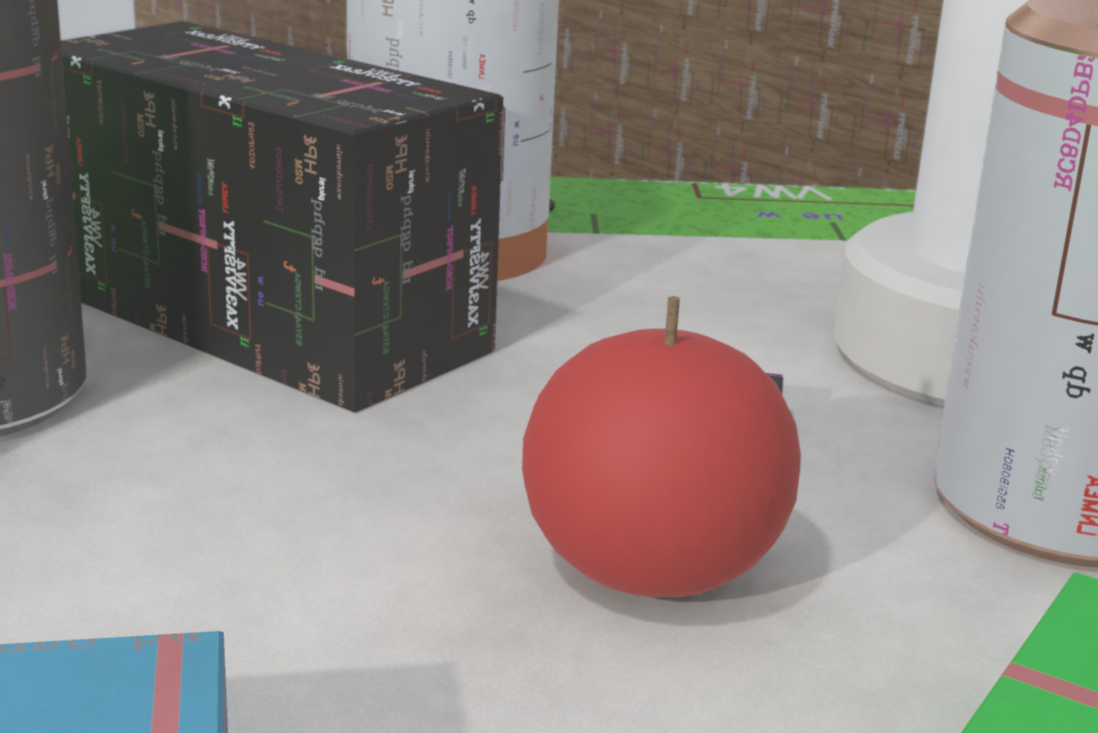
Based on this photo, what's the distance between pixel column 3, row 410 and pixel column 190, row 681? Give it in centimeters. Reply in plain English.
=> Close to 17.1 cm.
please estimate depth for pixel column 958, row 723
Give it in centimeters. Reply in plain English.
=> I'd say 30.6 cm.
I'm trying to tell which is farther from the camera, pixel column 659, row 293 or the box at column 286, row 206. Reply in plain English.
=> Pixel column 659, row 293 is further away.
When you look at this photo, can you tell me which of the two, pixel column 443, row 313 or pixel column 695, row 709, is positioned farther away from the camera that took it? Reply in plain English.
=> I think pixel column 443, row 313.
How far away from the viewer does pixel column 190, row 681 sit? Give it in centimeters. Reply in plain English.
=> Looks like 24.8 cm.
